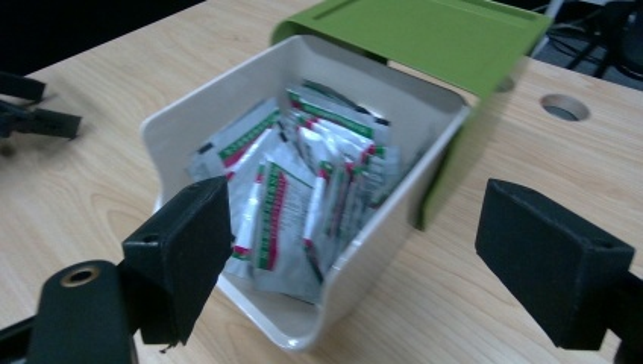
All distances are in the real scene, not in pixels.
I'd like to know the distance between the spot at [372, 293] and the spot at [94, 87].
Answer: roughly 0.403 metres
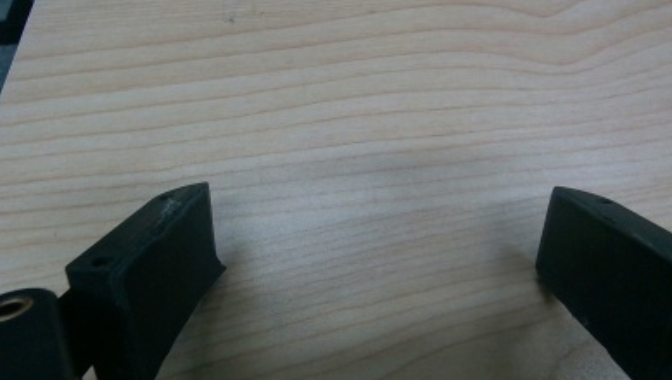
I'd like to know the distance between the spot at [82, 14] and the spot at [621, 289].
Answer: roughly 0.198 metres
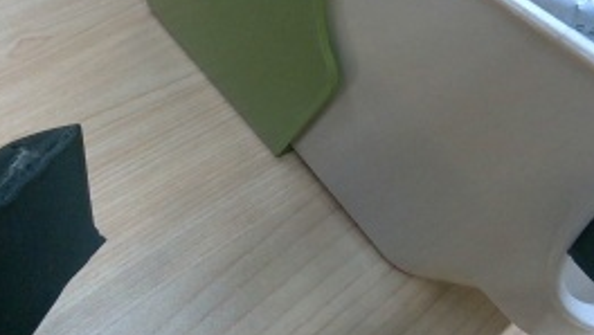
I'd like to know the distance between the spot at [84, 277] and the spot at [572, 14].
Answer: roughly 0.173 metres
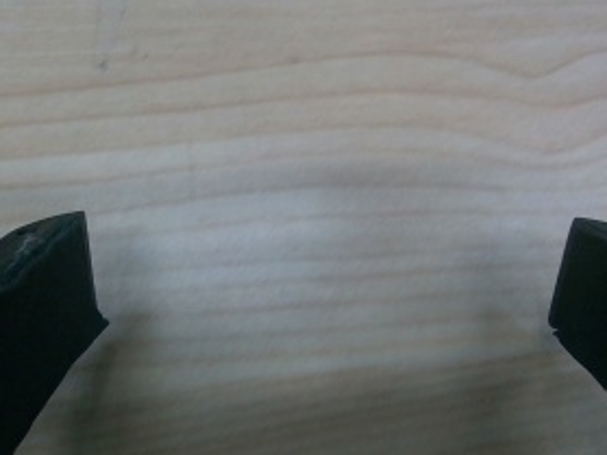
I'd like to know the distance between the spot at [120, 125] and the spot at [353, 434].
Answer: roughly 0.095 metres
